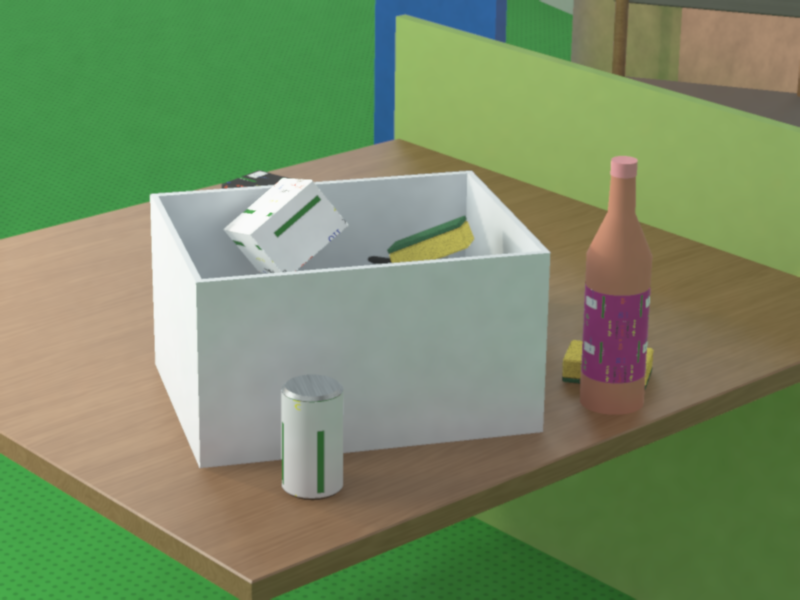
Comparing the box seen at [286, 226] with the spot at [791, 293], the object at greater depth is the spot at [791, 293].
distance from the bottle seen at [616, 302] to the box seen at [286, 226] is roughly 39 centimeters
The depth of the bottle seen at [616, 302] is 251 centimeters.
The spot at [318, 5] is more remote from the camera than the can seen at [312, 437] by 461 centimeters.
A straight line from the spot at [318, 5] to the spot at [409, 374] would be 460 centimeters long.
